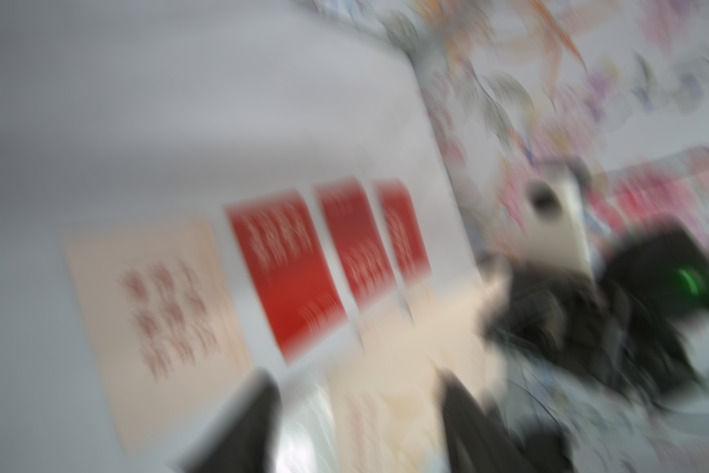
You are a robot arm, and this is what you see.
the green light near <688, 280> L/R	Right.
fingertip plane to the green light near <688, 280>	111 mm.
